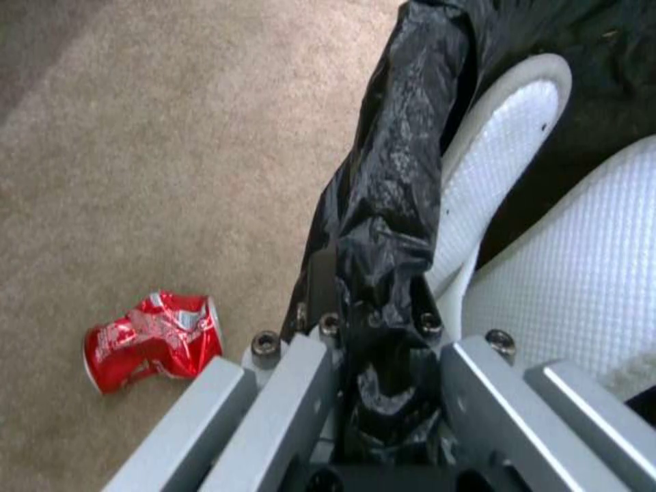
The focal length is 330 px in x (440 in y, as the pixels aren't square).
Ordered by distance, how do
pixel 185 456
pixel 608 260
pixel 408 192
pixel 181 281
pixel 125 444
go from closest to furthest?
pixel 185 456 < pixel 408 192 < pixel 608 260 < pixel 125 444 < pixel 181 281

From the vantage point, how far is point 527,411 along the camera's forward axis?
0.07 metres

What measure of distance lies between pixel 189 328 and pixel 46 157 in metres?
0.28

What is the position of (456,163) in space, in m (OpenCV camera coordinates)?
(0.057, -0.026, 0.151)

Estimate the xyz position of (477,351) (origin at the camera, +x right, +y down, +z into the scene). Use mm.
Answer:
(38, 21, 85)

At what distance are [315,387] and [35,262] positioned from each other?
454 mm

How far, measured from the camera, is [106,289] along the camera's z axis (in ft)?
1.28

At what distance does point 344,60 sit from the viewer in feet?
1.97

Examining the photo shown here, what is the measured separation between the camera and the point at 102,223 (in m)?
0.42

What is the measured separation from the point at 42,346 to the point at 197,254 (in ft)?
0.56

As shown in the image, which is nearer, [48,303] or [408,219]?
[408,219]

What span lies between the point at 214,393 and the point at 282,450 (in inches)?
0.83

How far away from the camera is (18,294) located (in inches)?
14.56

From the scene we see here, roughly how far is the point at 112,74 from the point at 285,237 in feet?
1.07

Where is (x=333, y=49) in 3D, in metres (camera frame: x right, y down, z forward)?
(0.009, -0.259, 0.606)

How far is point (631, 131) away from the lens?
172 millimetres

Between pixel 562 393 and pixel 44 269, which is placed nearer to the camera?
pixel 562 393

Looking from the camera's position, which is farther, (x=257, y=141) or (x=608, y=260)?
(x=257, y=141)

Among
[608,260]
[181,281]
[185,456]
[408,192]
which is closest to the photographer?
[185,456]

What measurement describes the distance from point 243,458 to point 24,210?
49.4 centimetres

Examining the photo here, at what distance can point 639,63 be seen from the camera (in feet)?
0.50

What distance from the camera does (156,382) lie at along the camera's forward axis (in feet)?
1.21

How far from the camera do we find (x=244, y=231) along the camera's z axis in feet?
1.49
